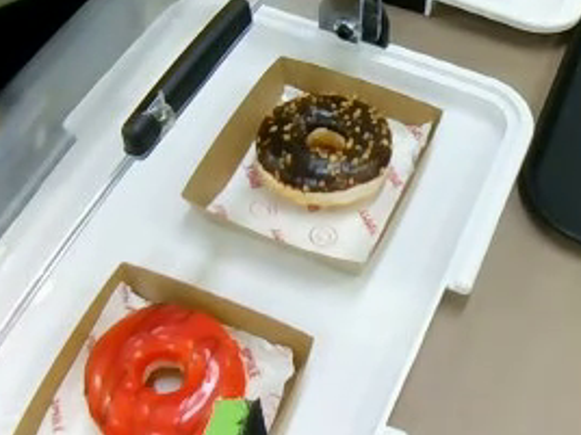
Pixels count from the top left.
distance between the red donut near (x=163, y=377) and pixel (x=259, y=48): 29.1 centimetres
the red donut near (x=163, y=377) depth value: 44.0 centimetres
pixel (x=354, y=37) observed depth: 57.2 centimetres
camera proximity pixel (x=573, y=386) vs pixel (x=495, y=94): Pixel (x=573, y=386)
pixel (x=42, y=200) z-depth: 53.5 centimetres
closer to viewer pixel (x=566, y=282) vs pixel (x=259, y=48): Pixel (x=566, y=282)
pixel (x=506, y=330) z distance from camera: 47.8 centimetres
